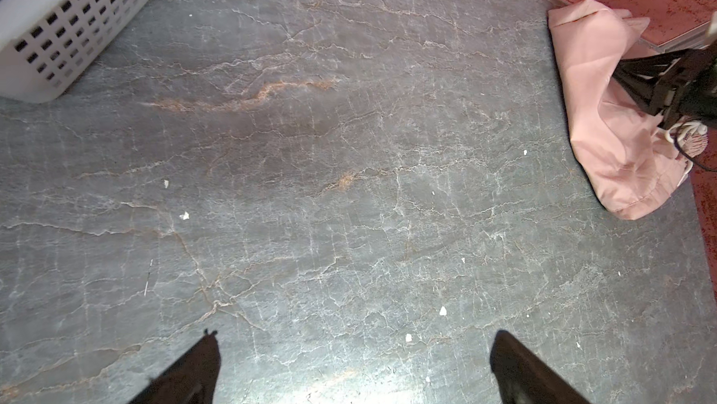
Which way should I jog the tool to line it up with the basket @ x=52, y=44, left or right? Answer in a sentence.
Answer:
From the hand's current position, the basket @ x=52, y=44 is to the left.
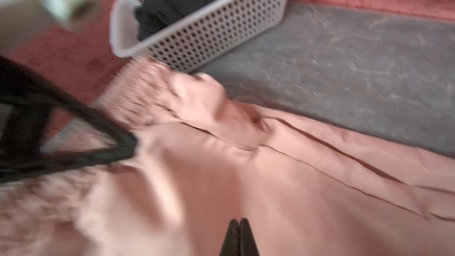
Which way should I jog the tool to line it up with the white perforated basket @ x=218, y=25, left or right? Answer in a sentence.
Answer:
From the hand's current position, the white perforated basket @ x=218, y=25 is to the left.
